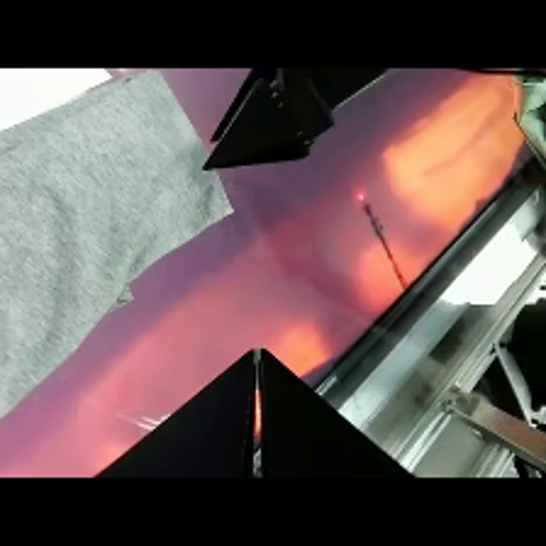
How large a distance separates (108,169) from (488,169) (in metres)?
0.55

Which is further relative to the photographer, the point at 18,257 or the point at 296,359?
the point at 296,359

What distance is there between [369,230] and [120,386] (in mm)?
325

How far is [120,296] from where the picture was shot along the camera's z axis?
1.549ft

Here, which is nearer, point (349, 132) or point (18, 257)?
point (18, 257)

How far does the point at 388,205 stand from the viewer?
0.67m

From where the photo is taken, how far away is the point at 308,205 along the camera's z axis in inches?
23.45

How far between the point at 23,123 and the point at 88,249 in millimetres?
100

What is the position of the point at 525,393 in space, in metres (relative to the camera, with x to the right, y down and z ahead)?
(0.358, 0.147, 0.772)

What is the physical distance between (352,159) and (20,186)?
358 mm

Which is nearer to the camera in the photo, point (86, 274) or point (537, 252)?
point (86, 274)

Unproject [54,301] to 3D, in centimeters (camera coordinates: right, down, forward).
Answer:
(-14.4, 1.4, 42.4)

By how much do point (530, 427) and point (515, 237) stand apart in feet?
1.01

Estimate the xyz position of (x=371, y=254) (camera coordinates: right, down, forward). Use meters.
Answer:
(0.130, -0.030, 0.651)

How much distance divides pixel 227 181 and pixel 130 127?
11.0cm

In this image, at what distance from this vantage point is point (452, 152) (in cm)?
73.8

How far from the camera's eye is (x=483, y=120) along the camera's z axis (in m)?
0.78

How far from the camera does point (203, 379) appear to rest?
521mm

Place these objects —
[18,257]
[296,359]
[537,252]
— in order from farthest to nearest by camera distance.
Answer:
[537,252], [296,359], [18,257]

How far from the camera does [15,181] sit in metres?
0.40

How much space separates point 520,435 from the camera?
0.59 m

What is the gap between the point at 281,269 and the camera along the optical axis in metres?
0.57

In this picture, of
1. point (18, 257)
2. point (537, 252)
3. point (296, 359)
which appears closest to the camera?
point (18, 257)
